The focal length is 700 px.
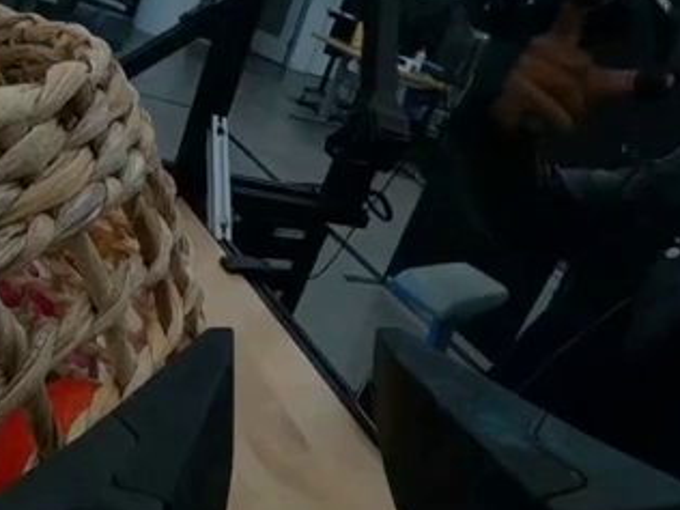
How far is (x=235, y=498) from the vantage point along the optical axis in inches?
15.76

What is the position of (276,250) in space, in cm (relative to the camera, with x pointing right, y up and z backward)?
(-8.5, 0.6, -89.7)

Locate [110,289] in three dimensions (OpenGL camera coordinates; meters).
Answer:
(-0.052, -0.008, -0.152)

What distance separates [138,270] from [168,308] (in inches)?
0.83

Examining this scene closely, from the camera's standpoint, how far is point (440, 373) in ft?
0.297

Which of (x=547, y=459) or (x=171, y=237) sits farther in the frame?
(x=171, y=237)

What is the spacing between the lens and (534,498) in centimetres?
6.3

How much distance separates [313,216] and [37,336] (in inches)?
30.48

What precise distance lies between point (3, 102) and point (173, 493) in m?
0.101

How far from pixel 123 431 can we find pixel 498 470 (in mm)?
37

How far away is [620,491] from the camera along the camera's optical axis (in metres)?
0.063

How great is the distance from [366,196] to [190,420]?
2.712 feet

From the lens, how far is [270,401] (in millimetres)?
509

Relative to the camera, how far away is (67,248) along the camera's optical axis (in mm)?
142

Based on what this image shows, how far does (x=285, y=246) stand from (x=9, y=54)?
66.5 centimetres

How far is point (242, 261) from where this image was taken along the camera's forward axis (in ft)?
2.322

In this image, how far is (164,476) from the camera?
0.197 ft

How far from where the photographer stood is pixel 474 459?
0.242 ft

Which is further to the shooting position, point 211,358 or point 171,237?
point 171,237

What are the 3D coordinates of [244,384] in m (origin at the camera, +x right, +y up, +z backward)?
(-0.073, -0.096, -0.516)
